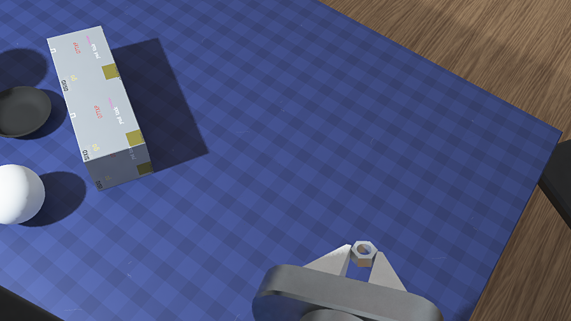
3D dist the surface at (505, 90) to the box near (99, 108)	142.3 cm
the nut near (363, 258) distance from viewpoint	40.8 cm
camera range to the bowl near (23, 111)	66.3 cm
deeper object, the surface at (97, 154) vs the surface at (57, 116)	The surface at (57, 116)
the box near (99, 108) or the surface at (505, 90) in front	The box near (99, 108)
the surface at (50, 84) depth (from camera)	69.4 cm
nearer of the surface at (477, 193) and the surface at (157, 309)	The surface at (157, 309)
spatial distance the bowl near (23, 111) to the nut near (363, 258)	49.8 cm
